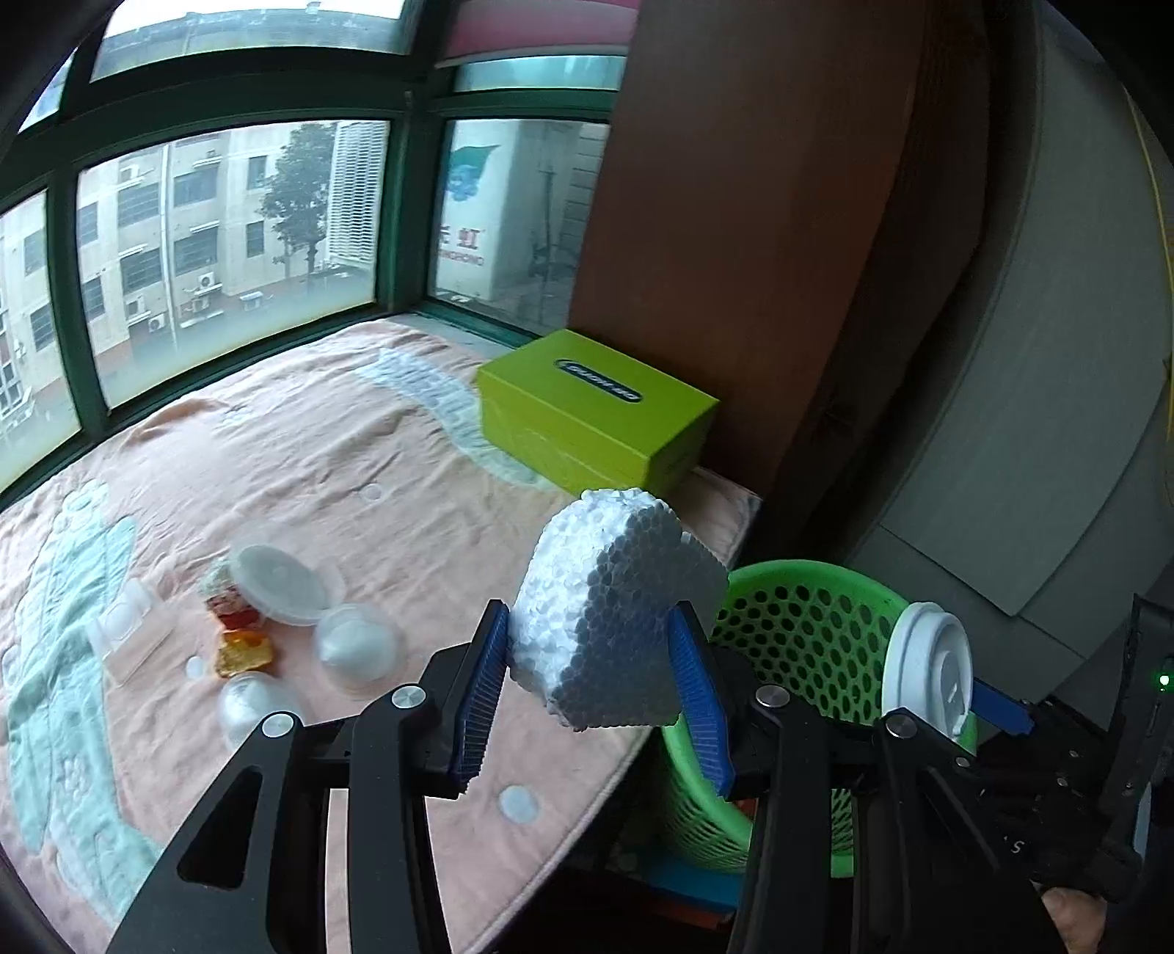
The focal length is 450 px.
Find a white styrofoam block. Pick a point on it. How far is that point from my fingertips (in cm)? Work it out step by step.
Where the fingertips would meet: at (585, 617), depth ≈ 13.1 cm
White styrofoam block: at (613, 561), depth ≈ 10.5 cm
Forward = object depth − fingertip depth = 10.5 − 13.1 = -2.6 cm
Right of the fingertips ≈ 0.7 cm
Down from the fingertips ≈ -2.0 cm
Straight-line distance = √(forward² + right² + down²) = √((-2.6)² + 0.7² + (-2.0)²) = 3.4 cm
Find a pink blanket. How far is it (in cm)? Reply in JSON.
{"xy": [307, 439], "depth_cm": 43.8}
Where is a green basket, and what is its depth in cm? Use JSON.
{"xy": [813, 627], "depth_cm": 38.5}
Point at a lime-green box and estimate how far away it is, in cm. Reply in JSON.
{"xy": [577, 409], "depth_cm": 39.5}
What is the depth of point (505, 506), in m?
0.41
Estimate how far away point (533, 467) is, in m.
0.46
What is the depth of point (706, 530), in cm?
43.0
